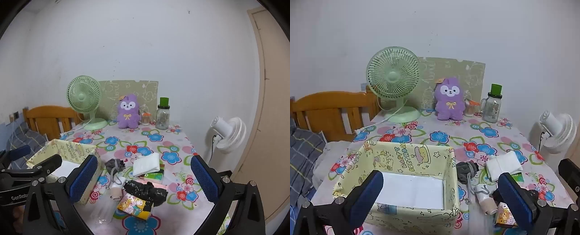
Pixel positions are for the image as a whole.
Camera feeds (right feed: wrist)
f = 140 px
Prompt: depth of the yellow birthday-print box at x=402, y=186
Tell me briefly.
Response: It's roughly 11.1 inches from the lens.

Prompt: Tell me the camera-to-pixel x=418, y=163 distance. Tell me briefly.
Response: 11.6 inches.

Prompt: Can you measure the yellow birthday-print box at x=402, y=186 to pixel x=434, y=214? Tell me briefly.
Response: Around 6.2 inches, point to point.

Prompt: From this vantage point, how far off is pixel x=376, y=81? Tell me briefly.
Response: Estimated at 19.5 inches.

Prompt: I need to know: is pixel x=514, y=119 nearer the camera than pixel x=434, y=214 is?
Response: No

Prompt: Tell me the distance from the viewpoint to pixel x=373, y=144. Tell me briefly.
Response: That's 11.3 inches.

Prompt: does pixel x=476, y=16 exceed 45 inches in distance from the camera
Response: No

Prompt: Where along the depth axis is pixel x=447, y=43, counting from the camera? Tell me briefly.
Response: It's 25.5 inches away.

